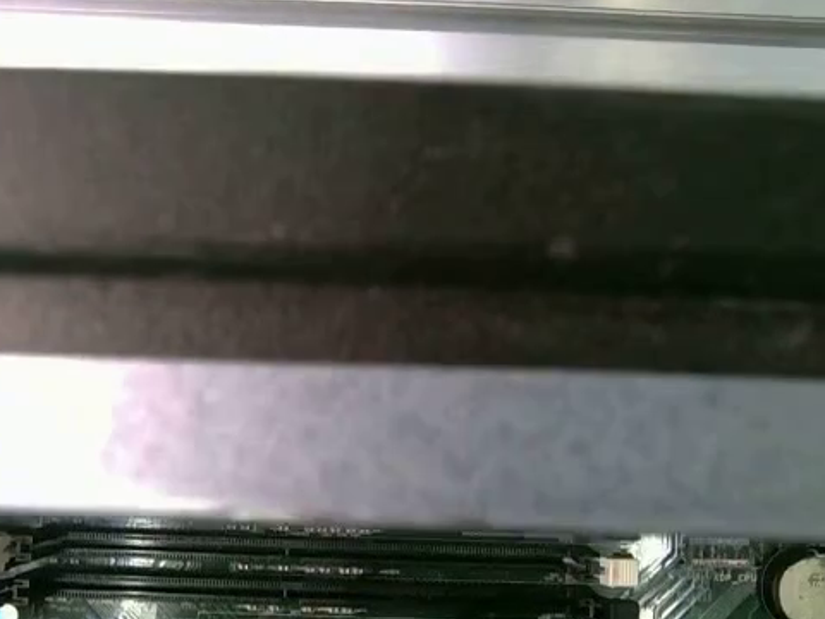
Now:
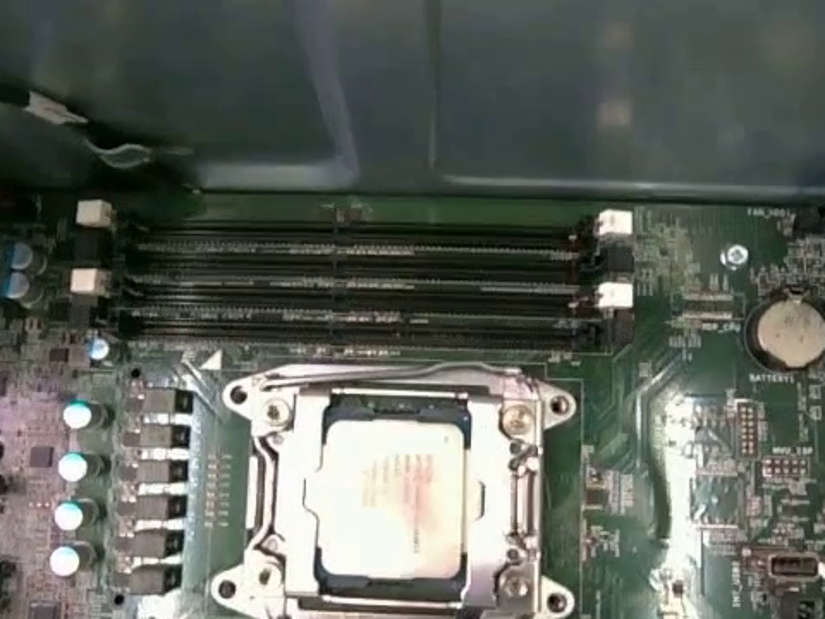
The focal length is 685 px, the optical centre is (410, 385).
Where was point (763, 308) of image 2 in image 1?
[784, 561]
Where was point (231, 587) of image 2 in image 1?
out of view
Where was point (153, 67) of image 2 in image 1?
hidden
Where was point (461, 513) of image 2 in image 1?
out of view
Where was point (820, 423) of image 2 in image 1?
out of view
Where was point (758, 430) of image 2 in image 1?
out of view
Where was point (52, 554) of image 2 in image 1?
out of view
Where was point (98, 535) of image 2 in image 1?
out of view
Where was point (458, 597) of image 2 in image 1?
out of view
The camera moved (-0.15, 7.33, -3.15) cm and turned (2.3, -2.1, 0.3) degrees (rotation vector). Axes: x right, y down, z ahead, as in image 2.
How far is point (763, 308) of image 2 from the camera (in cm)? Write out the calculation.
Same point in image 1: (784, 561)
Lens distortion: small
Without the rotation = (784, 561) rotated by (-2.3, 2.1, -0.3) degrees = (823, 593)
Parallax in y = 593 - 308 = 285 px
Pixels from centre = 593 - 385 = 208 px
Depth = (focal length · move down - pixels from centre · move ahead) / parallax = (685 · 7.33 - 208 · (-3.15)) / 285 = (5021.05 - (-655.2)) / 285 = 5676.25 / 285 = 19.9 cm
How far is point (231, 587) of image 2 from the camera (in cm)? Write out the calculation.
Same point in image 1: out of view, so can't triangulate
Depth ≈ 19.4 cm
